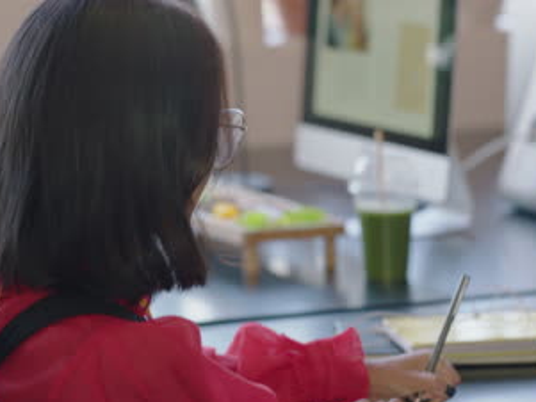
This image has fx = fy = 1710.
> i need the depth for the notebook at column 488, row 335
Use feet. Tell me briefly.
5.5 feet from the camera.
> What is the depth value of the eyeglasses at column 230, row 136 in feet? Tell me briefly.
Close to 4.7 feet.
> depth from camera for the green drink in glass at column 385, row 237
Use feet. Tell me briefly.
6.6 feet from the camera.
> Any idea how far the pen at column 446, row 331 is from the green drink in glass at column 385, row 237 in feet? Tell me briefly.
Around 1.4 feet, point to point.
